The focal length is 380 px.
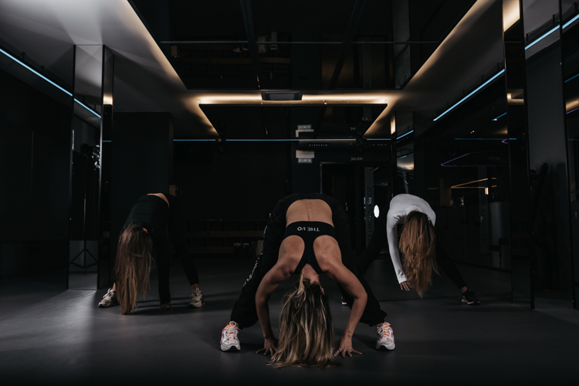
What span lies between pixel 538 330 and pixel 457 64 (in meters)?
4.07

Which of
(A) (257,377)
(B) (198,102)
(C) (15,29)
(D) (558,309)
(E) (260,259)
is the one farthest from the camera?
(B) (198,102)

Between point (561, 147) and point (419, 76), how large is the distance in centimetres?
270

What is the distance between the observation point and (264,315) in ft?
6.88

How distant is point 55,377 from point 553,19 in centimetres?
478

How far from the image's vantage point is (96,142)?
4988 millimetres

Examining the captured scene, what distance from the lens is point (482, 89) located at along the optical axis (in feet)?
21.7

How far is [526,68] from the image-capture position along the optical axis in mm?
3705

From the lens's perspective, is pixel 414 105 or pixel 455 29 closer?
pixel 455 29

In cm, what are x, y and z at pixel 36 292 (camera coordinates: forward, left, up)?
(448, 300, -119)

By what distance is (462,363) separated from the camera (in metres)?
2.03

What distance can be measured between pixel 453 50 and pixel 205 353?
486 centimetres

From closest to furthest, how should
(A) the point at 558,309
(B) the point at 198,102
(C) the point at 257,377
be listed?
(C) the point at 257,377 < (A) the point at 558,309 < (B) the point at 198,102

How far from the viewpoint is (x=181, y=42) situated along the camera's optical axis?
4996 mm

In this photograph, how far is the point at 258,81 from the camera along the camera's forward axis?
5.91m

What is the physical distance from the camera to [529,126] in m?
3.70

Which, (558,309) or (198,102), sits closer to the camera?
(558,309)

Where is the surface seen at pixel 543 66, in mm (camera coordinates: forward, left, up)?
(3578, -2403, 1196)

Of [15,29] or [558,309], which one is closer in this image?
[558,309]

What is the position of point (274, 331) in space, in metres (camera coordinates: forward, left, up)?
(2.77, 0.11, -1.02)

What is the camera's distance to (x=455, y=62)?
546 centimetres

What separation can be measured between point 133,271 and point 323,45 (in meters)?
3.86

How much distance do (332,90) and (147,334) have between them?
16.1 feet
